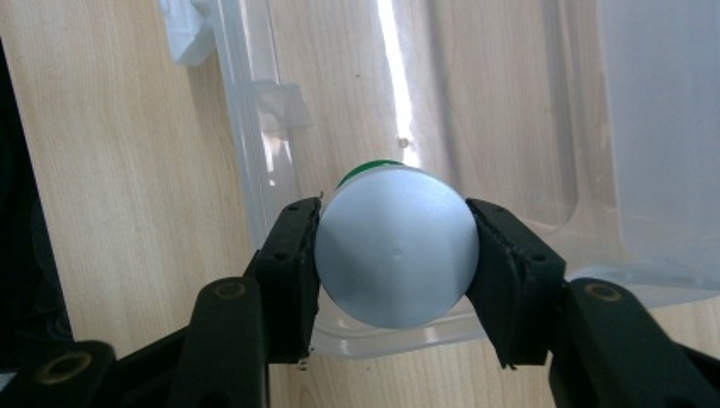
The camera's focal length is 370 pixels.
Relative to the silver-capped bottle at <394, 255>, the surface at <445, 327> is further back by 14.6 cm.
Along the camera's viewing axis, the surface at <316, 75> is 21.8 cm out.
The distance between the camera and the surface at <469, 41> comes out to 22.1 cm.
